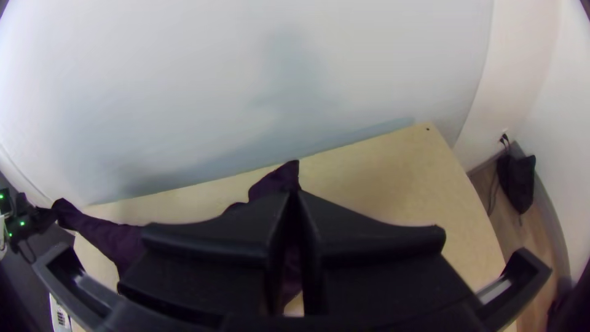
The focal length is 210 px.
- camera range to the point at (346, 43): 320 millimetres
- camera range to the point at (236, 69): 319 millimetres
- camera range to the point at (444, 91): 436 millimetres
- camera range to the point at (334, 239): 41 millimetres
